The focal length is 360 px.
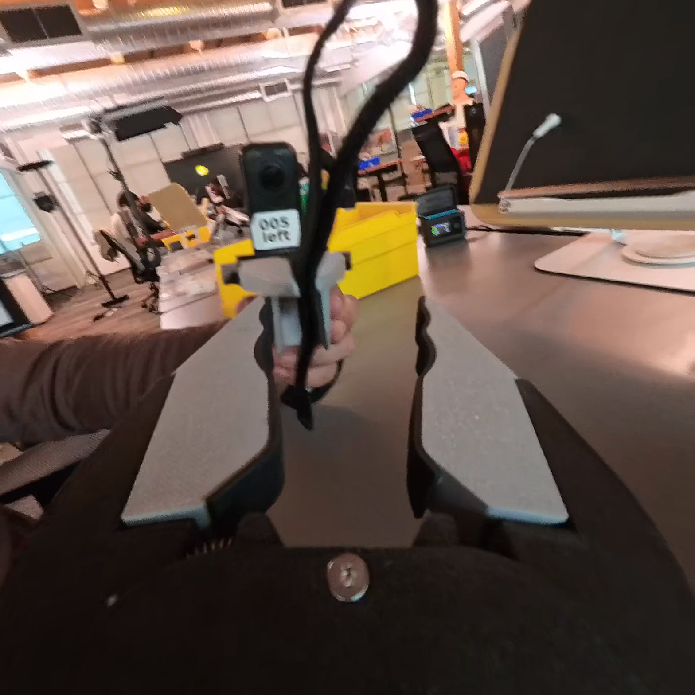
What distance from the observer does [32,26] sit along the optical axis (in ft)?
10.14

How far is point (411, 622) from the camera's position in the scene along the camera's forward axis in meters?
0.05

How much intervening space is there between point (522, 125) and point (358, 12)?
19.552 feet

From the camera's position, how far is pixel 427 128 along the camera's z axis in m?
2.50

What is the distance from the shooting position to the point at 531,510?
0.209 feet

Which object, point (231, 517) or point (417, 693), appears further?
point (231, 517)

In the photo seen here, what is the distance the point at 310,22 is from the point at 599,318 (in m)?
5.68

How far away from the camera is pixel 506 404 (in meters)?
0.09

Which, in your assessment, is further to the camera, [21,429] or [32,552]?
[21,429]

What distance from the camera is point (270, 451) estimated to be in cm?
7.3

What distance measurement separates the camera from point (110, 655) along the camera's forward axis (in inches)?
1.73

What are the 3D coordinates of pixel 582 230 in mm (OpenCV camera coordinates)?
(344, -171, 515)

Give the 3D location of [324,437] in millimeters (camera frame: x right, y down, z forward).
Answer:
(-17, 68, 275)

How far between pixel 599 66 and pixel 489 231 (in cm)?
33.5

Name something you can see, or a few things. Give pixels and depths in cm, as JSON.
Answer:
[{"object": "monitor", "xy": [634, 44], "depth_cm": 29.0}, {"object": "strap", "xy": [316, 182], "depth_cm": 13.3}, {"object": "yellow bin", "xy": [376, 247], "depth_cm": 48.4}]

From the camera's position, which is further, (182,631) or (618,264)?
(618,264)

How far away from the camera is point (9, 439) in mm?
361

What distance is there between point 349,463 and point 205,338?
19.2 centimetres
